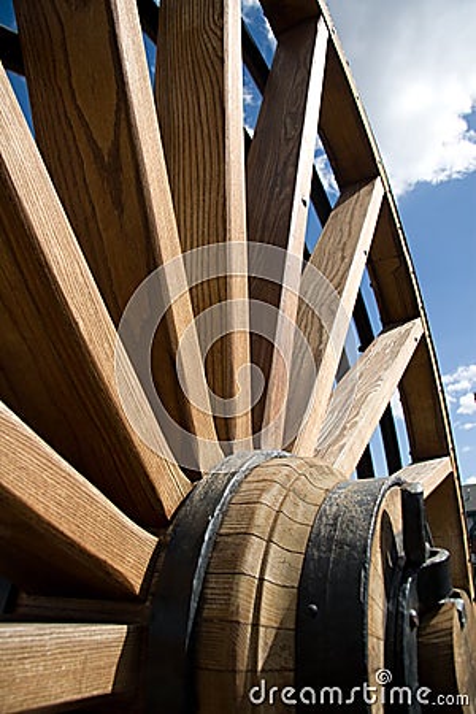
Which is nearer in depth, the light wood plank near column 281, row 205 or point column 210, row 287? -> Point column 210, row 287 is nearer.
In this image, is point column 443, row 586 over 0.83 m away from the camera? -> yep
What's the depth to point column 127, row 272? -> I'd estimate 1.30 m.
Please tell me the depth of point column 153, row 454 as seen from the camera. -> Maybe 1.21 m.
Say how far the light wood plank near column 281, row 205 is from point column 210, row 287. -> 0.30 m or so.
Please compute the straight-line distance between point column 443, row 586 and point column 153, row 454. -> Somewhere around 0.38 m.
